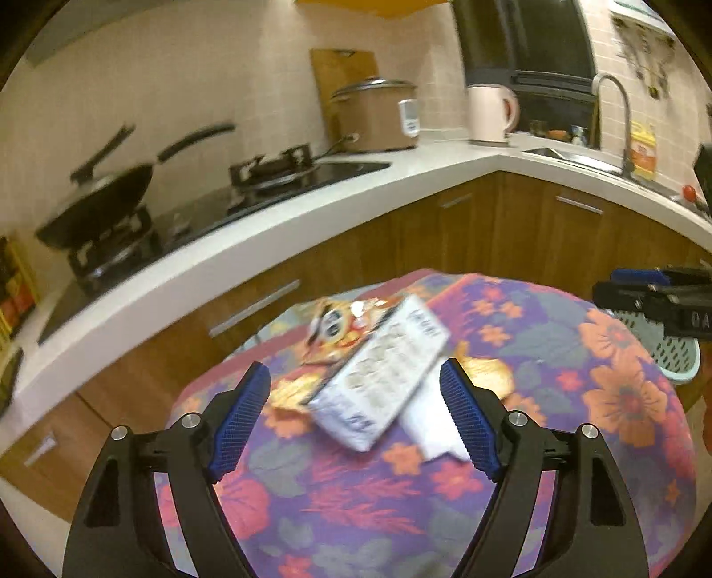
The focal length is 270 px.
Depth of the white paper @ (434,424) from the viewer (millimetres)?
It's roughly 194mm from the lens.
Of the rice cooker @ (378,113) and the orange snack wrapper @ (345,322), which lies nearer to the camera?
The orange snack wrapper sits closer.
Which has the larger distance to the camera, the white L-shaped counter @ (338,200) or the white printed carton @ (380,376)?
Probably the white L-shaped counter.
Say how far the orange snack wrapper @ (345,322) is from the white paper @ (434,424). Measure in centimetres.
The distance is about 14.0cm.
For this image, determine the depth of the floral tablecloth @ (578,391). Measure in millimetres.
About 185mm from the camera.
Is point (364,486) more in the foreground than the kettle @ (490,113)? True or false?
True
